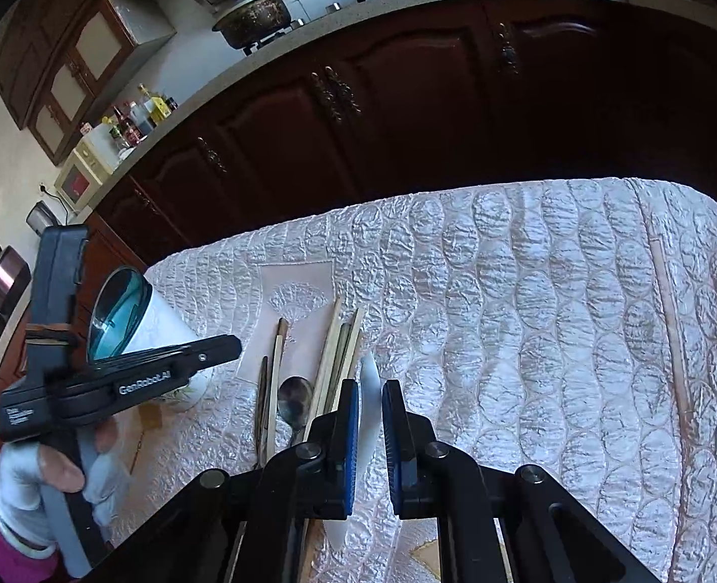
pixel (221, 109) z-depth: 27.1 inches
true distance pixel (221, 109) to pixel (454, 440): 35.5 inches
pixel (439, 229) minus pixel (454, 440) depth: 2.8 inches
depth at pixel (552, 280): 8.0 inches
pixel (547, 526) depth from viewpoint: 1.7 inches
pixel (233, 468) depth estimate: 8.9 inches
depth of pixel (263, 365): 11.4 inches
